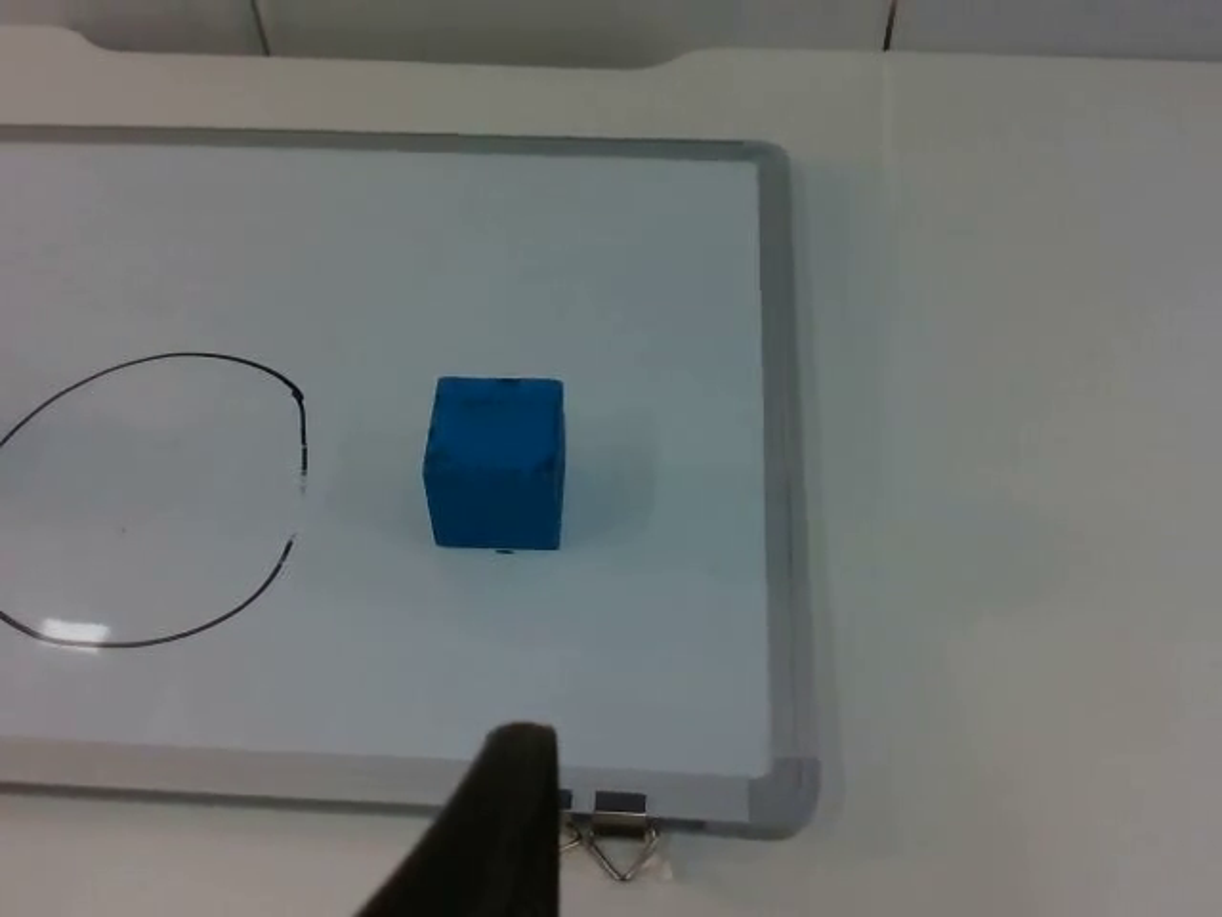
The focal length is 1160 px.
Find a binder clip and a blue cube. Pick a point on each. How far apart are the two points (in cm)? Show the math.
Binder clip: pixel (621, 828), depth ≈ 39.8 cm
Blue cube: pixel (499, 465), depth ≈ 42.6 cm
Difference in the image plane ≈ 13.2 cm
Depth difference = 42.6 − 39.8 = 2.8 cm
Straight-line distance = √(difference in the image plane² + depth difference²) = √(13.2² + 2.8²) = 13.5 cm
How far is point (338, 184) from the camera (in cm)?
62.4
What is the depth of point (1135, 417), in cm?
50.9
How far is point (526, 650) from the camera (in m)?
0.437
